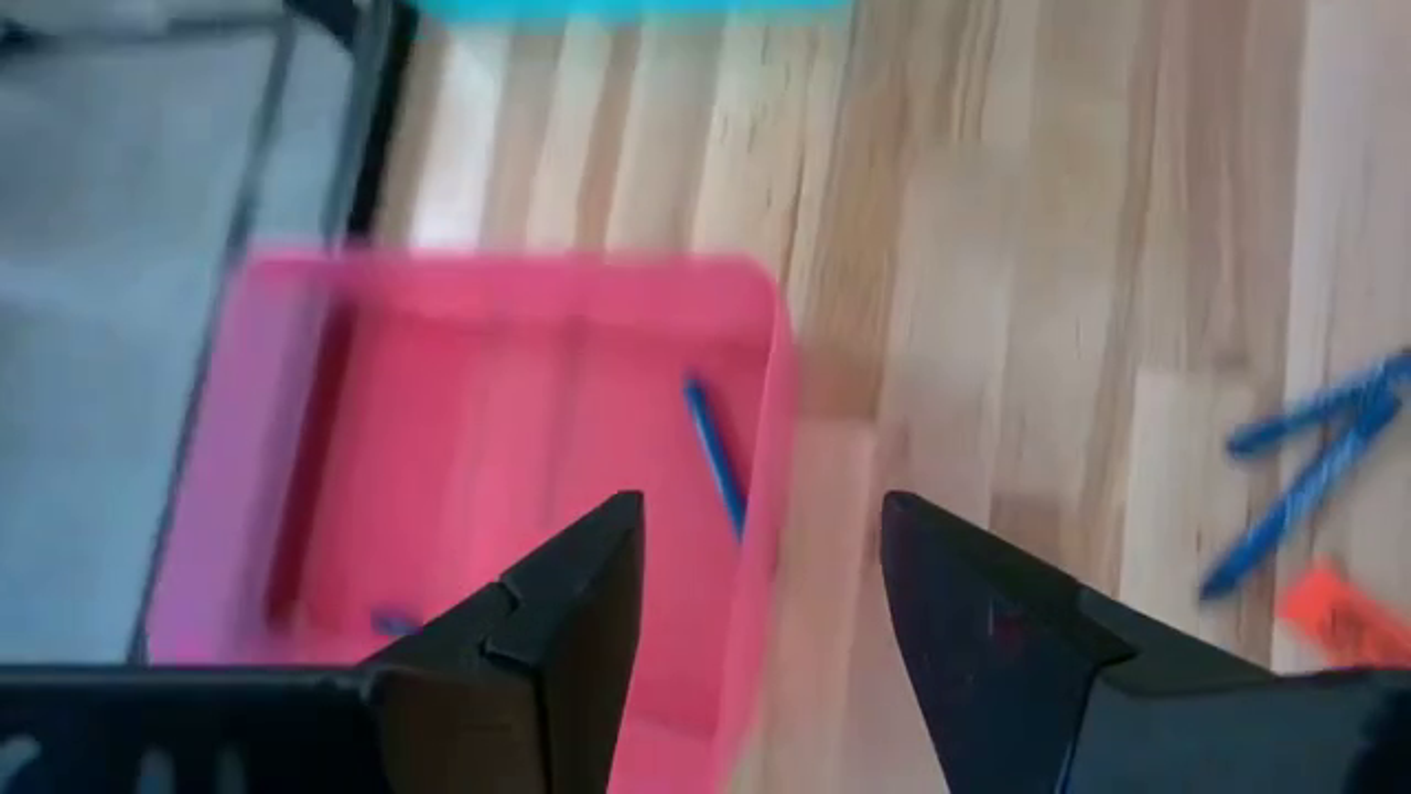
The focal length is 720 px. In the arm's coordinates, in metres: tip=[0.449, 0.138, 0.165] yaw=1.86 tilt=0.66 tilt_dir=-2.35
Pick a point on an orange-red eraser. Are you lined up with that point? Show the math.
Orange-red eraser: at (1359, 631)
Where the gripper would land, going straight down: (900, 546)
Offset right in the picture ~ 0.135 m
Offset up in the picture ~ -0.027 m
Picture right, in the arm's axes = (cos(yaw), sin(yaw)) = (cos(1.86), sin(1.86)) = (-0.285, 0.958)
Picture up, in the arm's axes = (-sin(yaw), cos(yaw)) = (-0.958, -0.285)
Move = offset right * picture right + offset up * picture up = 0.135 * (-0.285, 0.958) + (-0.027) * (-0.958, -0.285) = (-0.013, 0.137) m
Goal = tip + move = (0.449, 0.138) + (-0.013, 0.137) = (0.436, 0.275) m
Distance to move = sqrt((-0.013)**2 + 0.137**2) = 0.138 m
Lined up (within 0.02 m)? 0.138 >= 0.02, so no
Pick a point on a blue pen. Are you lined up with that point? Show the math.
Blue pen: at (697, 404)
Where the gripper would land, going straight down: (900, 546)
Offset right in the picture ~ -0.078 m
Offset up in the picture ~ 0.059 m
Picture right, in the arm's axes = (cos(yaw), sin(yaw)) = (cos(1.86), sin(1.86)) = (-0.285, 0.958)
Picture up, in the arm's axes = (-sin(yaw), cos(yaw)) = (-0.958, -0.285)
Move = offset right * picture right + offset up * picture up = -0.078 * (-0.285, 0.958) + 0.059 * (-0.958, -0.285) = (-0.034, -0.092) m
Goal = tip + move = (0.449, 0.138) + (-0.034, -0.092) = (0.415, 0.046) m
Distance to move = sqrt((-0.034)**2 + (-0.092)**2) = 0.098 m
Lined up (within 0.02 m)? 0.098 >= 0.02, so no
